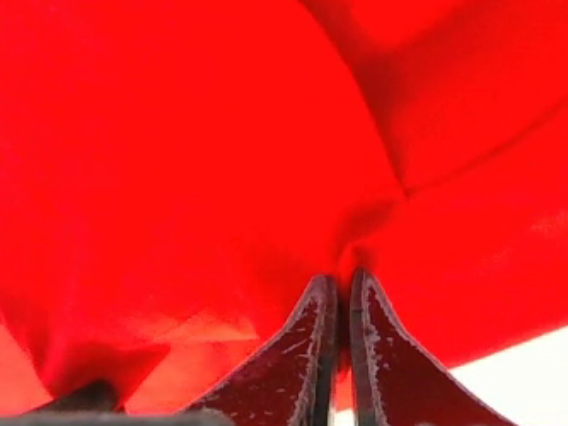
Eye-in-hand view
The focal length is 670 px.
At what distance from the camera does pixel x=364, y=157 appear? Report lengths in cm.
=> 15.3 cm
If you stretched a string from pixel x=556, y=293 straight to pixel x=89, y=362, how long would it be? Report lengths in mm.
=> 147 mm
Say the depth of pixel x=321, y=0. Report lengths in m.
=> 0.137 m
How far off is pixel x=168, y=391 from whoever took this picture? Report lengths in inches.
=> 9.5 in
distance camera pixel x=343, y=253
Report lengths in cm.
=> 16.4 cm
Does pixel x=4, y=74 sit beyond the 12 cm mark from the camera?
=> Yes
